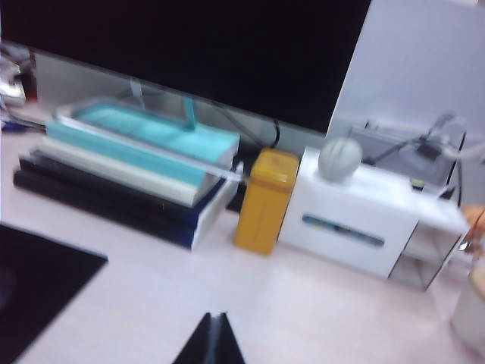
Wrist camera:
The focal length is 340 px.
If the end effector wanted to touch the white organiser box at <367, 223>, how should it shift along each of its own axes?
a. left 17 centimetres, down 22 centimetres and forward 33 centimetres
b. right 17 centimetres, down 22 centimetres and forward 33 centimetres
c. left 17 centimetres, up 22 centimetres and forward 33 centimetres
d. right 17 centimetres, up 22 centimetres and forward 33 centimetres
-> b
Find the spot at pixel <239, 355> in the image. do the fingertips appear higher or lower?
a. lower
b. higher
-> b
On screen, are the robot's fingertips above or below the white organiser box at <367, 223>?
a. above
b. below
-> b
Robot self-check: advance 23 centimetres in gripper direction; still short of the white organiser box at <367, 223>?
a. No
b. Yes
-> b
